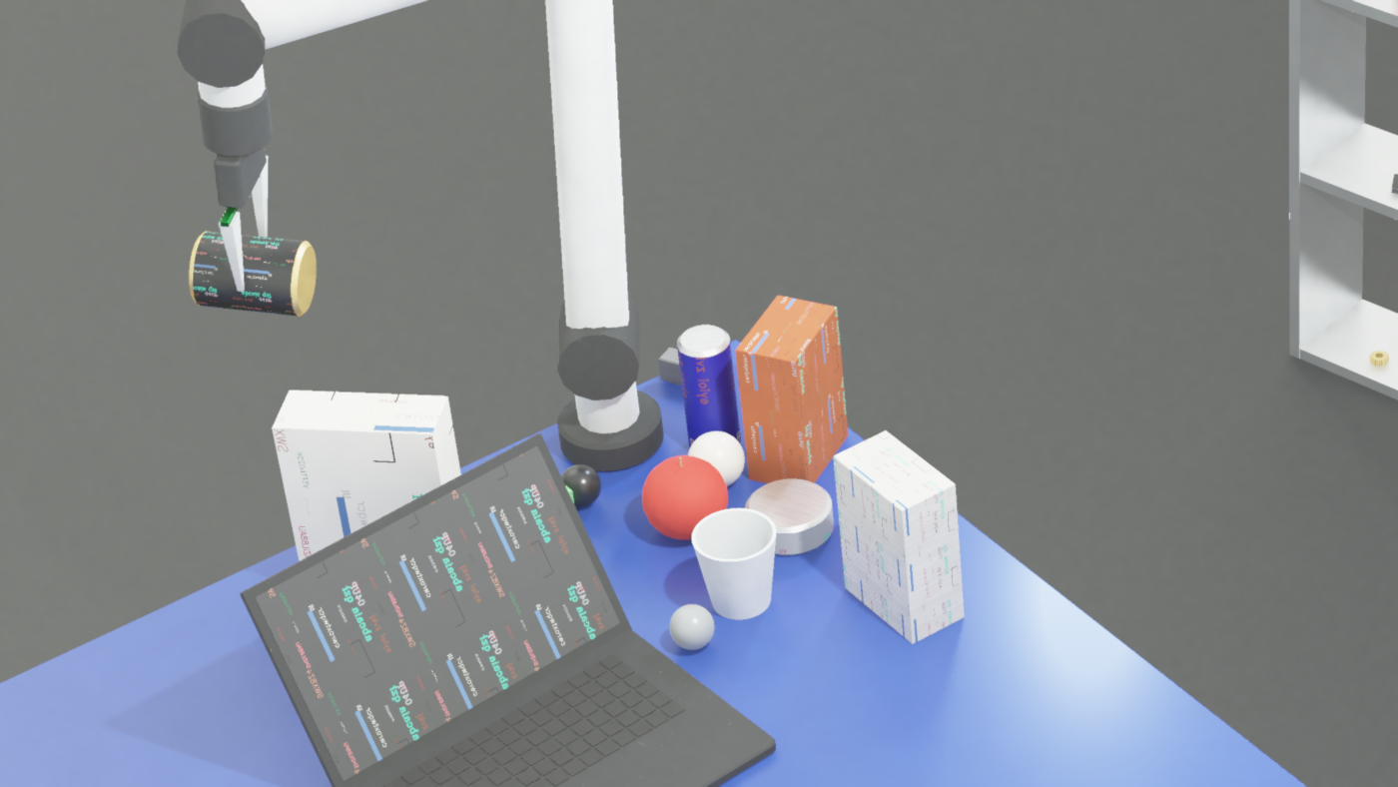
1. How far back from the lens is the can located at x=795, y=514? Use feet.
About 11.8 ft
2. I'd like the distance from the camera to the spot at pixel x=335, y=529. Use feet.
About 11.7 ft
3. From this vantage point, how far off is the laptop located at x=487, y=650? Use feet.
About 11.3 ft
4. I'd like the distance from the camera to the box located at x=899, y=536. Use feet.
About 11.1 ft
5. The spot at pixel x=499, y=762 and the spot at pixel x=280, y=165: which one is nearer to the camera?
The spot at pixel x=499, y=762
